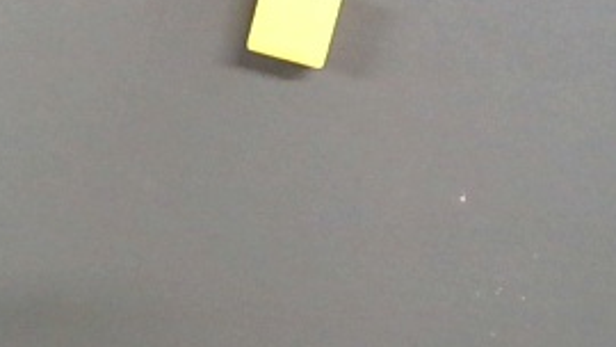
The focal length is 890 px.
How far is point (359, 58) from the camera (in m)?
0.604
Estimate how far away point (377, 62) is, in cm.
60.5
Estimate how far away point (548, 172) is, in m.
0.617
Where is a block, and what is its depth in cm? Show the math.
Location: (293, 26)
Edge pixels: (257, 11), (334, 30)
Apparent size = √((334 − 257)² + (30 − 11)²) = 79 px
Actual size ≈ 5.0 cm
Distance from the camera = focal length × actual size ÷ apparent size = 890 × 5.0 ÷ 79 = 56.3 cm
